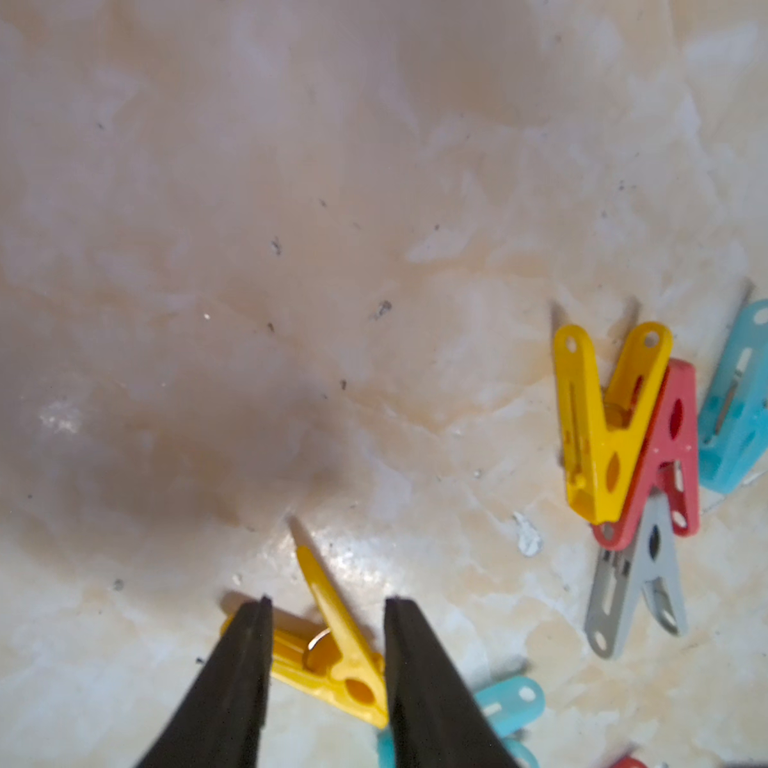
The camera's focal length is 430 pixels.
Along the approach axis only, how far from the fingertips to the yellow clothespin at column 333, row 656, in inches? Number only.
0.6
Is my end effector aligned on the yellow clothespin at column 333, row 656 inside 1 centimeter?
Nope
